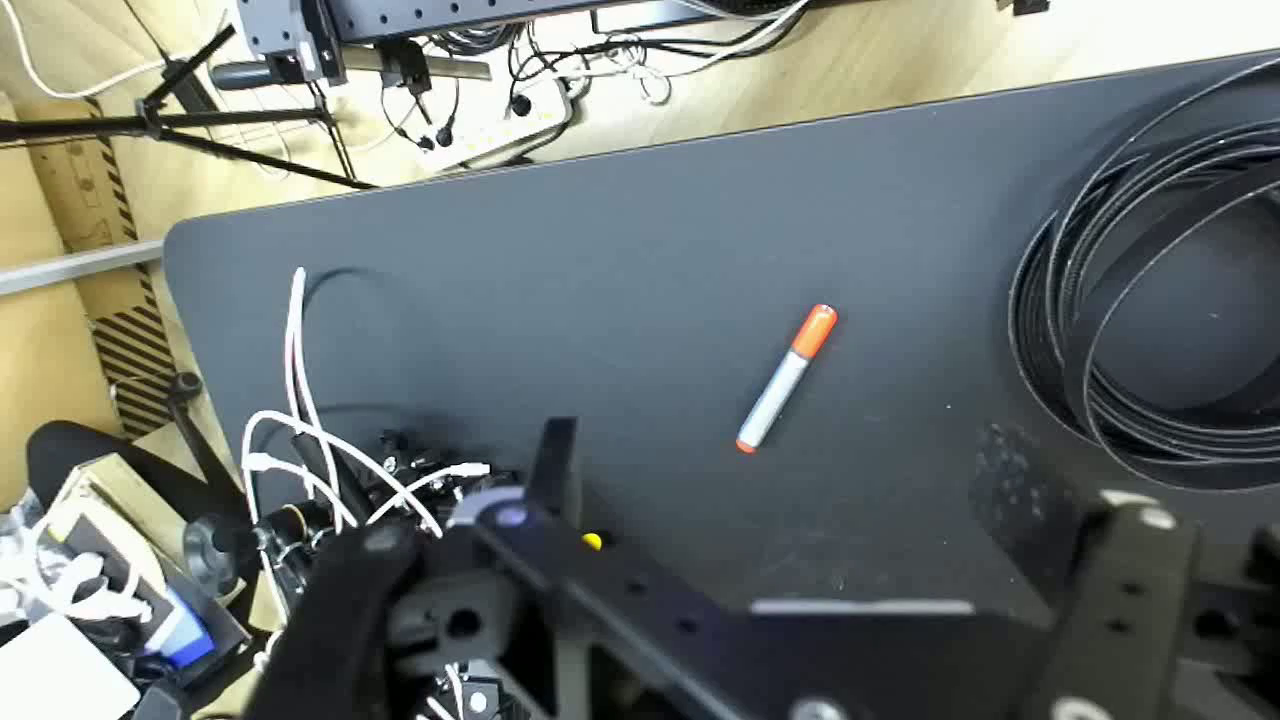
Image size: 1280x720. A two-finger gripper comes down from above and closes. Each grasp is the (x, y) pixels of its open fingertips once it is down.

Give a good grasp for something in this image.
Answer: [[760, 364], [806, 389]]

